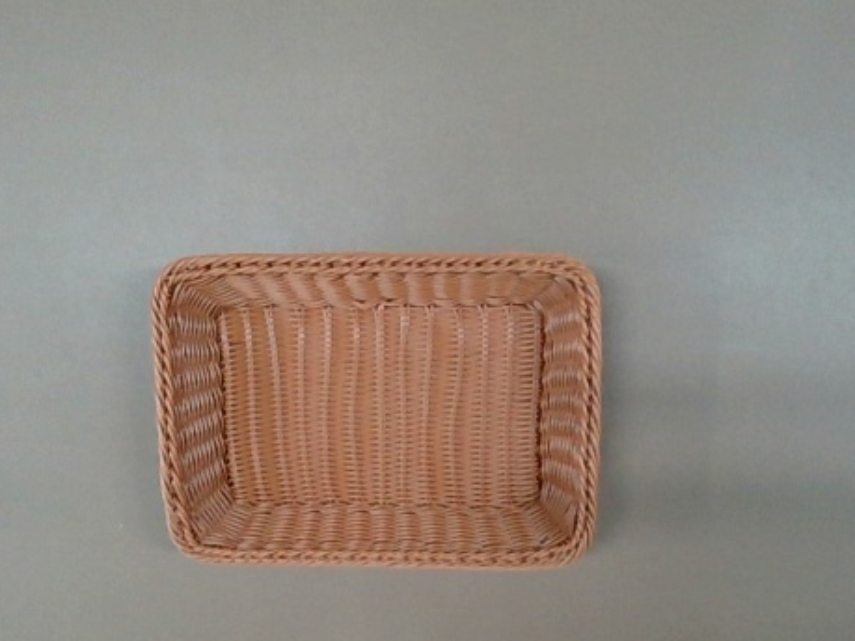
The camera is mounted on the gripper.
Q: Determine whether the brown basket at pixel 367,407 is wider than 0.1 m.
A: yes
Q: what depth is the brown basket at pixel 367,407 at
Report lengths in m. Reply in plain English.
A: 0.623 m or so.
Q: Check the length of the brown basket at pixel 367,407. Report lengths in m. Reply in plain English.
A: close to 0.344 m
